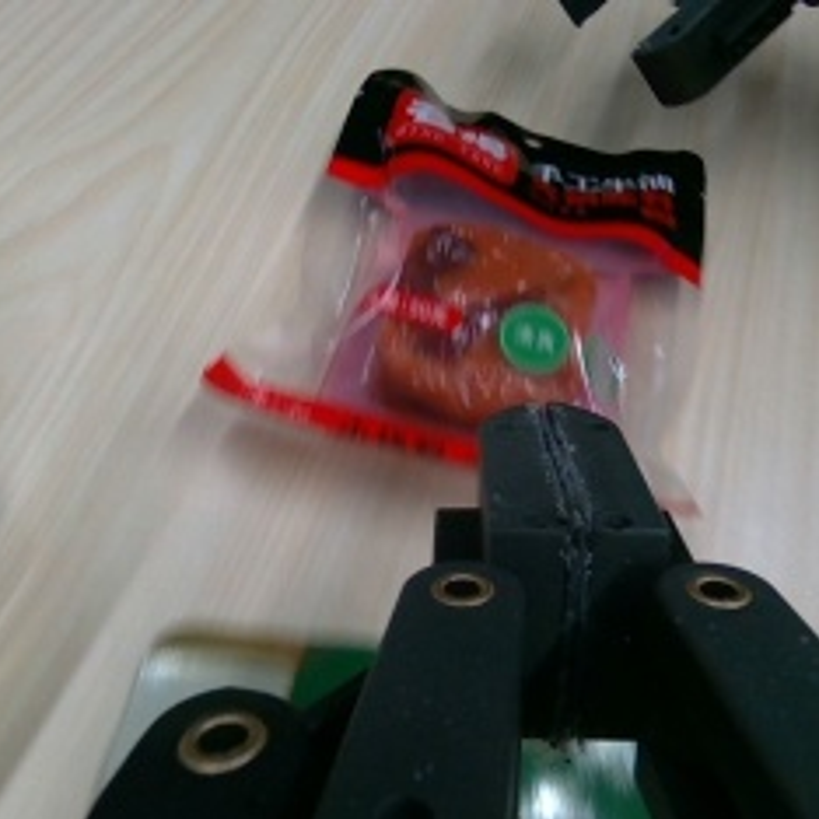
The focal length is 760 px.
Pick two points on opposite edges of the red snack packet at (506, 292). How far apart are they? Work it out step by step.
Real size: about 11.4 cm
Opposite edges: (310, 236), (687, 345)
Size in pixels = sqrt((687 - 310)^2 + (345 - 236)^2) = 392 px
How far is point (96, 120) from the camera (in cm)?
23.8
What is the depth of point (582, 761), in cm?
14.5
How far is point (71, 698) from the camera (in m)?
0.146
